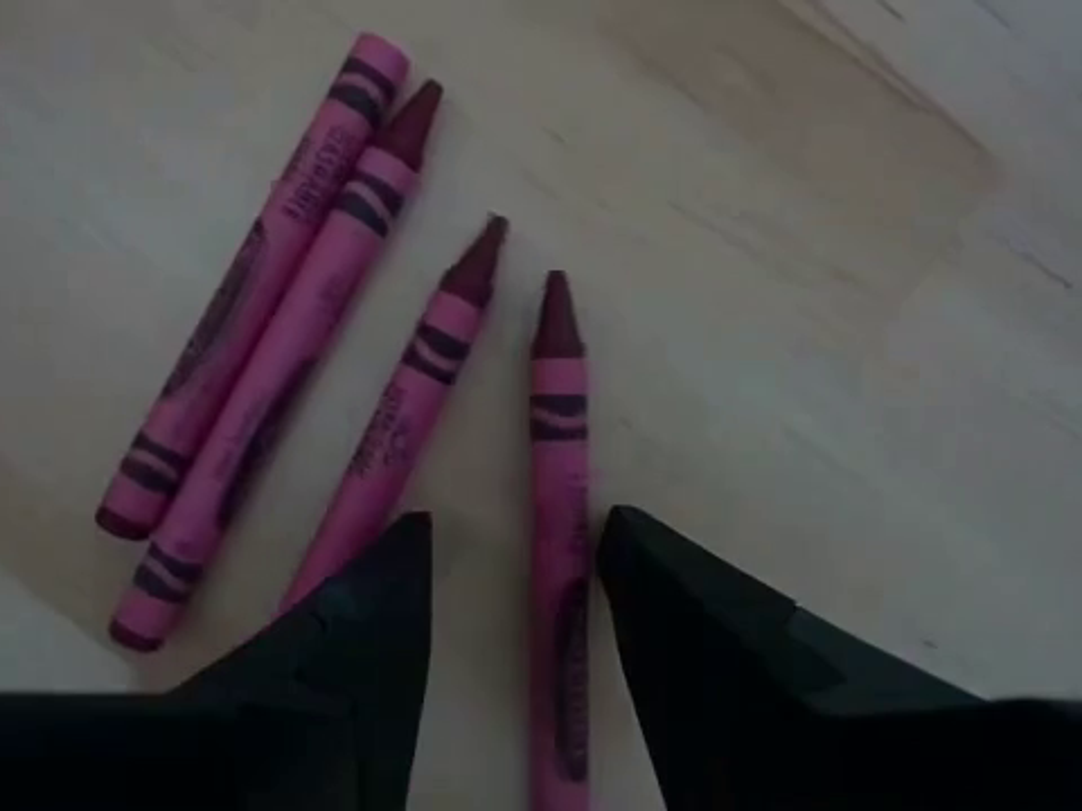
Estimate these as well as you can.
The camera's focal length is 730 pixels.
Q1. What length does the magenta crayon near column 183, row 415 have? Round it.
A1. 8 cm.

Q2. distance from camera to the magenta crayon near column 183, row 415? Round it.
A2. 10 cm.

